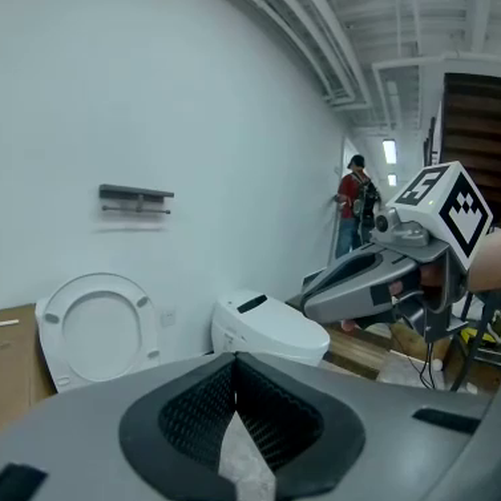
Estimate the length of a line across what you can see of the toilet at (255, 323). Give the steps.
Physical span ≈ 63.8 cm
Edges: (213, 318), (327, 333)
Span in the image = √((327 - 213)² + (333 - 318)²) = 115 px
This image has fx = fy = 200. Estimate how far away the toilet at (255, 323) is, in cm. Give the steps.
Distance from the camera = focal length · physical span / span in the image = 200 · 63.8 / 115 = 111.0 cm
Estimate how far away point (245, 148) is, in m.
1.220
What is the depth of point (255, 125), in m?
1.250
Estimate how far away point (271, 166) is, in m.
1.458
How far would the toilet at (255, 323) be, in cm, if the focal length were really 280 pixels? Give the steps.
Distance from the camera = focal length · physical span / span in the image = 280 · 63.8 / 115 = 155.3 cm
